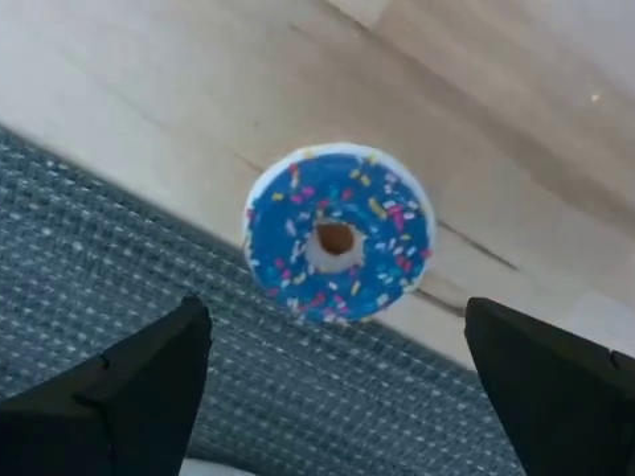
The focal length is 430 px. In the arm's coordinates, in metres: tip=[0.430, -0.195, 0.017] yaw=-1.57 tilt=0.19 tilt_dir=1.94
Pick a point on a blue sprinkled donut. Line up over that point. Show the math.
Blue sprinkled donut: at (340, 185)
Going straight down, the gripper lands at: (342, 308)
Offset right in the picture: about -0.003 m
Offset up in the picture: about 0.032 m
Picture right, in the arm's axes = (cos(yaw), sin(yaw)) = (cos(-1.57), sin(-1.57)) = (0.001, -1.000)
Picture up, in the arm's axes = (-sin(yaw), cos(yaw)) = (1.000, 0.001)
Move = offset right * picture right + offset up * picture up = -0.003 * (0.001, -1.000) + 0.032 * (1.000, 0.001) = (0.032, 0.003) m
New position = tip + move = (0.430, -0.195) + (0.032, 0.003) = (0.462, -0.192) m
Distance to move = sqrt(0.032^2 + 0.003^2) = 0.032 m
Already lined up (within 0.02 m)? 0.032 >= 0.02, so no
